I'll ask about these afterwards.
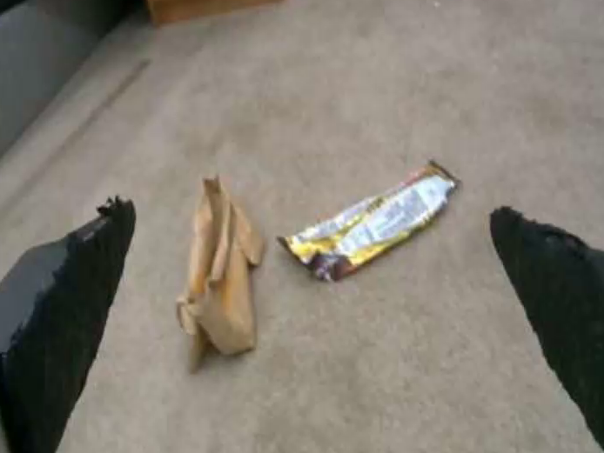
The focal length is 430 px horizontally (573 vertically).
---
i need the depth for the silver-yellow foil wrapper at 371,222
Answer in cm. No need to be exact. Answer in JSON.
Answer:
{"value_cm": 48}
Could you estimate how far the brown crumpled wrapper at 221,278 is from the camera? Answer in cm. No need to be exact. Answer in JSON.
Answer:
{"value_cm": 42}
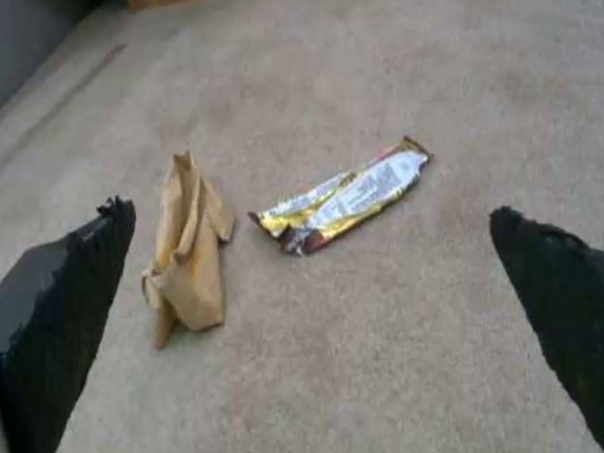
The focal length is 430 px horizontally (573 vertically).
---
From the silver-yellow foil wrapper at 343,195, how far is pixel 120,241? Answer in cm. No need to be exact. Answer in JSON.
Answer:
{"value_cm": 37}
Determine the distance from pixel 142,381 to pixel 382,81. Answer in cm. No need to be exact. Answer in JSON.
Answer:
{"value_cm": 46}
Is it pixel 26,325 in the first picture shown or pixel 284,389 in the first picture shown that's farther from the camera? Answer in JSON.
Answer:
{"value": "pixel 284,389 in the first picture shown"}
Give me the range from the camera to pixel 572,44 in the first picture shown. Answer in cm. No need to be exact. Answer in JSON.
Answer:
{"value_cm": 65}
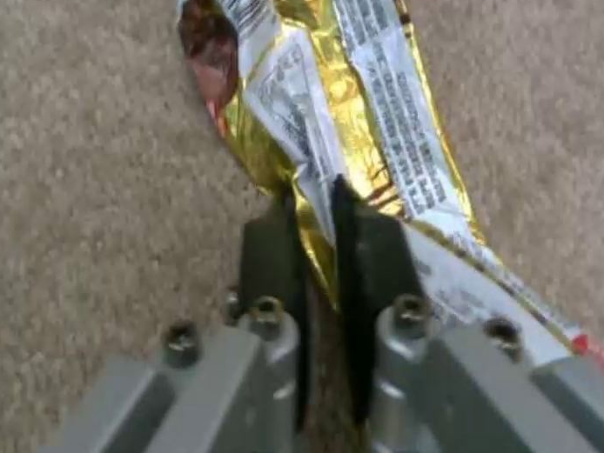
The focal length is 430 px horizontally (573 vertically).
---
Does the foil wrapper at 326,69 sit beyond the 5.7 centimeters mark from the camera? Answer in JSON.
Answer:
{"value": true}
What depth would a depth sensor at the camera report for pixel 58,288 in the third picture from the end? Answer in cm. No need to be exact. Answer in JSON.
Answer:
{"value_cm": 9}
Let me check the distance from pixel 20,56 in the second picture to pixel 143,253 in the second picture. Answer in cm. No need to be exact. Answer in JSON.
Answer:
{"value_cm": 79}
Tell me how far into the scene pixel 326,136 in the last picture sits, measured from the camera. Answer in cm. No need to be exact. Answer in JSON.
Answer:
{"value_cm": 13}
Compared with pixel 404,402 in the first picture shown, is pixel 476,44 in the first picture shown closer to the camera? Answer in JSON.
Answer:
{"value": false}
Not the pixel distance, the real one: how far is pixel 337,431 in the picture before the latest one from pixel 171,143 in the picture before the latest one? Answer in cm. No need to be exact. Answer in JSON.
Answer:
{"value_cm": 45}
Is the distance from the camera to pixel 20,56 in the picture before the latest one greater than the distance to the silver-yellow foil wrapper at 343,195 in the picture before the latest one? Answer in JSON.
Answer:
{"value": true}
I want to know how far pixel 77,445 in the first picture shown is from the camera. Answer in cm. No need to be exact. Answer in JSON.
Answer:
{"value_cm": 39}
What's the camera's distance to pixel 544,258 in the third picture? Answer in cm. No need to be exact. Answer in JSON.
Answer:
{"value_cm": 14}
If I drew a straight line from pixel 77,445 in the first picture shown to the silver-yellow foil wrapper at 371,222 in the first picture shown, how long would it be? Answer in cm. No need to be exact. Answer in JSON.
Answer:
{"value_cm": 34}
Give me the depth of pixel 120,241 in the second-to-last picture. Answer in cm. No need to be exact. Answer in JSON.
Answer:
{"value_cm": 11}
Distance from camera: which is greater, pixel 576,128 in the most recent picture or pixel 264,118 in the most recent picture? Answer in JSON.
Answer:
{"value": "pixel 576,128 in the most recent picture"}
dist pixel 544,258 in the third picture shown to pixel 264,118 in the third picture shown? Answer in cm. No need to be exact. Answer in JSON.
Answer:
{"value_cm": 10}
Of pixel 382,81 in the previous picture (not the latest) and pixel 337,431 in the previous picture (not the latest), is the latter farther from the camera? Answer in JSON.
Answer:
{"value": false}
